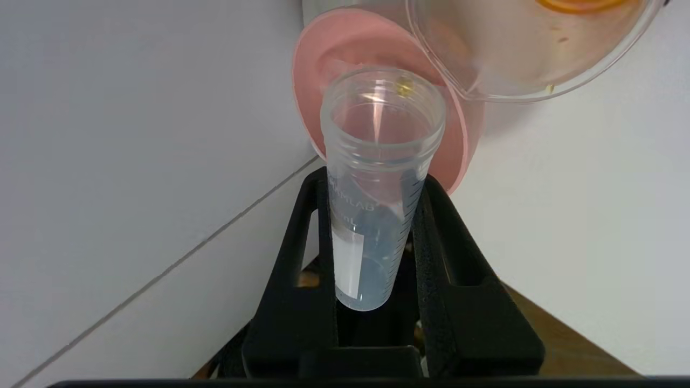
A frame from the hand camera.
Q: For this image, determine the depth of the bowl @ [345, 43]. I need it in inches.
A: 10.4
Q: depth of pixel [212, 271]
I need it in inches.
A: 17.0
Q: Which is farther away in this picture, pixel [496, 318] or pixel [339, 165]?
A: pixel [339, 165]
